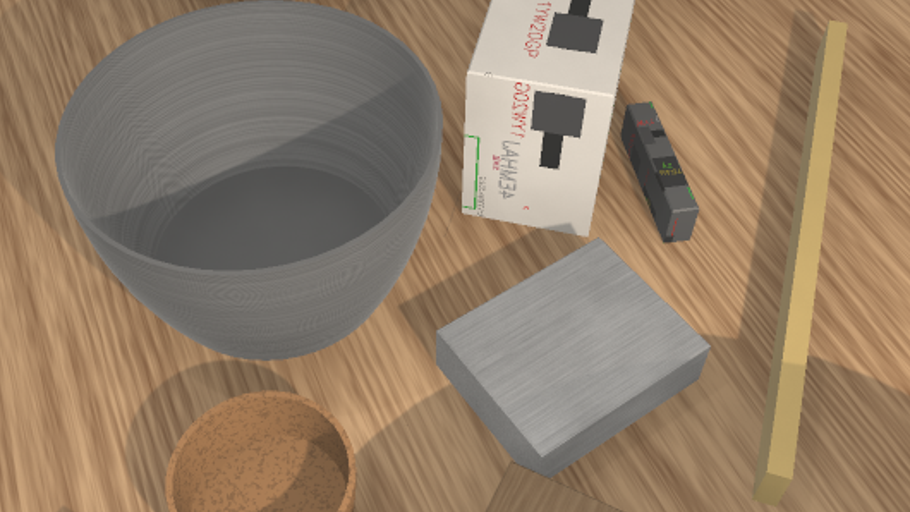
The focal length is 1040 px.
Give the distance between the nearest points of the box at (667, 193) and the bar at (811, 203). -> around 0.044 meters
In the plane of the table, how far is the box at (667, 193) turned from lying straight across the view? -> around 79 degrees
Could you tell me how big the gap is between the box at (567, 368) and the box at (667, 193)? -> around 0.038 meters
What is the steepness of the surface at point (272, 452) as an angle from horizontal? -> around 0 degrees
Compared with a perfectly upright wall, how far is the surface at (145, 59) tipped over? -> around 4 degrees
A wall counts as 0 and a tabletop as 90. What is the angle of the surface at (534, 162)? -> around 0 degrees
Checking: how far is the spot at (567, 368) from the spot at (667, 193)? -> around 0.109 meters
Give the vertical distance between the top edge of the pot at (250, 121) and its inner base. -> around 0.084 meters
